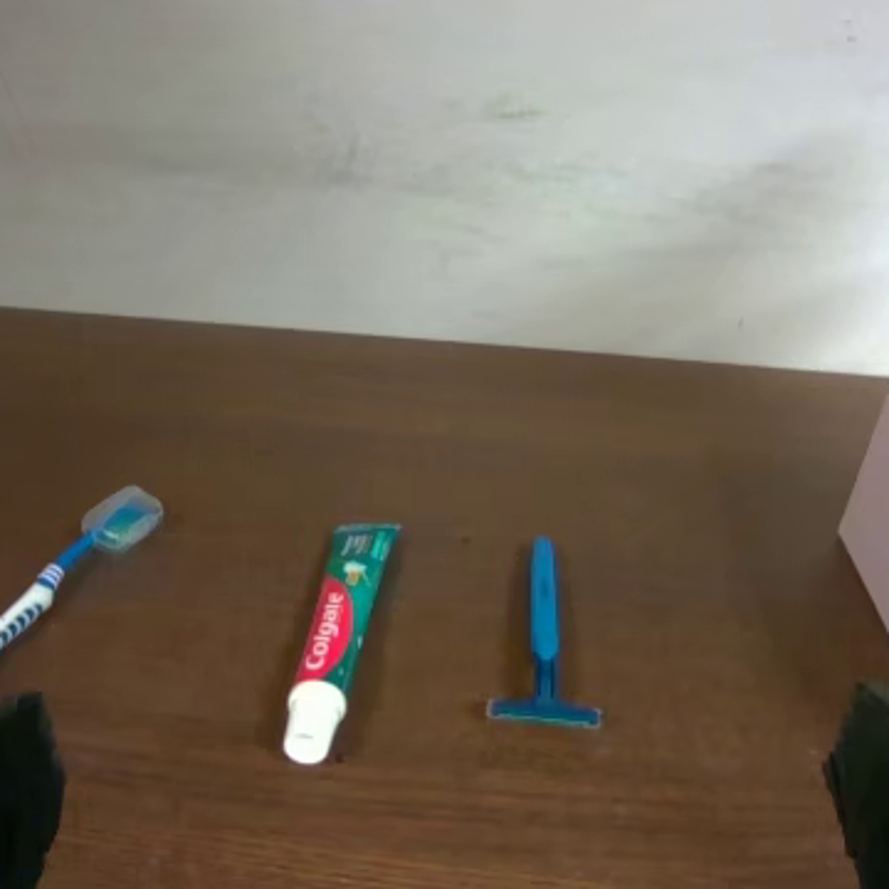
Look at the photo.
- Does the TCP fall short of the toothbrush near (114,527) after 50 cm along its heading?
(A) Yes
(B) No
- (B)
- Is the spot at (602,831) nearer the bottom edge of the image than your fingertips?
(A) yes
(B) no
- (A)
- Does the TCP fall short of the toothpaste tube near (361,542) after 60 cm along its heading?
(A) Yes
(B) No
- (B)
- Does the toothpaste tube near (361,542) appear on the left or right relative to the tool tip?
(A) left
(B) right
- (A)
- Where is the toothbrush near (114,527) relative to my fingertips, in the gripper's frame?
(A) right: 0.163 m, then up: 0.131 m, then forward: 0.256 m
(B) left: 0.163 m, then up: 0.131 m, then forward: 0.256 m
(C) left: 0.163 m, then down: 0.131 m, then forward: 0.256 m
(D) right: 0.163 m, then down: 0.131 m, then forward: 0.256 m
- (C)
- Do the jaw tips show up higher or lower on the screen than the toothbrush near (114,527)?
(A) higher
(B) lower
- (B)
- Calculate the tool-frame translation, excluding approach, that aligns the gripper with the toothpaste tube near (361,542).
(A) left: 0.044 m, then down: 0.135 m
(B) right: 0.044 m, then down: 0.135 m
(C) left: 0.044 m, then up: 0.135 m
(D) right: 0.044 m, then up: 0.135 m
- (A)
